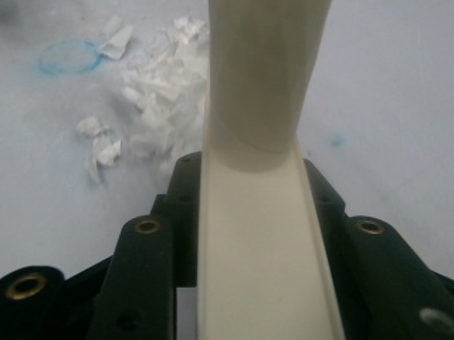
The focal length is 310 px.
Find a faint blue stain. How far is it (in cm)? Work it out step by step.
Location: (71, 57)
Edges: (39, 58), (100, 55)
Size in pixels = √((100 − 39)² + (58 − 55)²) = 61 px
Physical size ≈ 4.6 cm
Depth = focal length × physical size ÷ size in pixels = 310 × 4.6 ÷ 61 = 23.4 cm
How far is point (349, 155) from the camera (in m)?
0.200
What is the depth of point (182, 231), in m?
0.079
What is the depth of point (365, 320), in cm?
6.1
